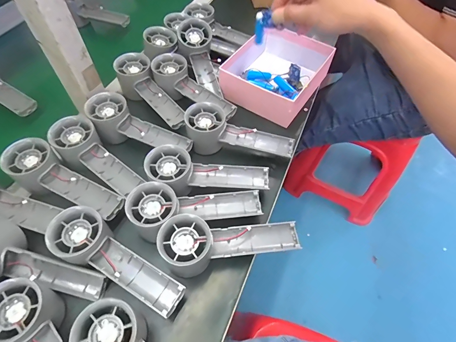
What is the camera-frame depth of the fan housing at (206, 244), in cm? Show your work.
Edge pixels: (161, 257), (293, 221)
Real size across the view ≈ 15.8 cm
Apparent size = √((293 − 161)² + (257 − 221)²) = 137 px
Focal length ≈ 290 px
Distance from the camera = focal length × real size / apparent size = 290 × 15.8 / 137 = 33.4 cm
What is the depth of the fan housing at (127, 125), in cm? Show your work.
Edge pixels: (99, 92), (189, 150)
Real size across the view ≈ 15.6 cm
Apparent size = √((189 − 99)² + (150 − 92)²) = 107 px
Distance from the camera = focal length × real size / apparent size = 290 × 15.6 / 107 = 42.3 cm
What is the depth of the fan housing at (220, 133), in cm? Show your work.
Edge pixels: (187, 135), (293, 139)
Real size across the view ≈ 15.8 cm
Apparent size = √((293 − 187)² + (139 − 135)²) = 106 px
Distance from the camera = focal length × real size / apparent size = 290 × 15.8 / 106 = 43.2 cm
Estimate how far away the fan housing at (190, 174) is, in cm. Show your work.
Edge pixels: (144, 160), (268, 189)
Real size across the view ≈ 16.8 cm
Apparent size = √((268 − 144)² + (189 − 160)²) = 127 px
Distance from the camera = focal length × real size / apparent size = 290 × 16.8 / 127 = 38.4 cm
